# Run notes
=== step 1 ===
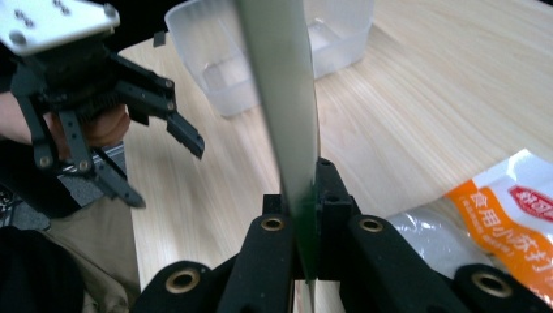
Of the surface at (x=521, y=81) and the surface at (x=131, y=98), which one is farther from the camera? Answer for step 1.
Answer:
surface at (x=521, y=81)
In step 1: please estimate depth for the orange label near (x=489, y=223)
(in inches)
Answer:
8
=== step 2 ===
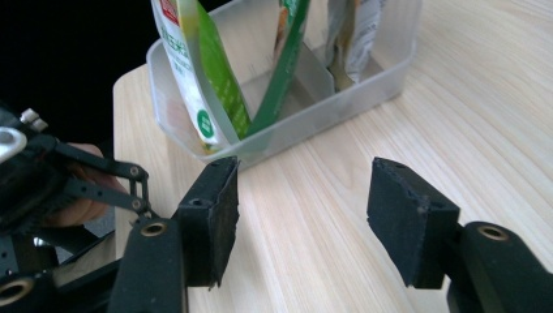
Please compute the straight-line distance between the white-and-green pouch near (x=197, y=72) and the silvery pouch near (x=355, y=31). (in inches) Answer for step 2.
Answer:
6
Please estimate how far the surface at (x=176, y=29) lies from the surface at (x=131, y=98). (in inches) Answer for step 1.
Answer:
7
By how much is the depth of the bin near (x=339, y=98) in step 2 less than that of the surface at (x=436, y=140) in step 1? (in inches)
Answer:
2
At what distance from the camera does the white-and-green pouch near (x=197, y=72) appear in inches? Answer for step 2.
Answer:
8
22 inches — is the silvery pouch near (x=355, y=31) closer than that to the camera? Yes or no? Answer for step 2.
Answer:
yes
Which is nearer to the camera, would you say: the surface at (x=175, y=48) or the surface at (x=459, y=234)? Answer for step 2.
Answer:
surface at (x=459, y=234)
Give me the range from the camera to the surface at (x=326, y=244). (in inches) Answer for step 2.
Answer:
9
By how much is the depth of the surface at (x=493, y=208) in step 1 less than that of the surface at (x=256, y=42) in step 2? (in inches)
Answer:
4
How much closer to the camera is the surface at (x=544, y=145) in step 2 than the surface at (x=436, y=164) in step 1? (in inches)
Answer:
2
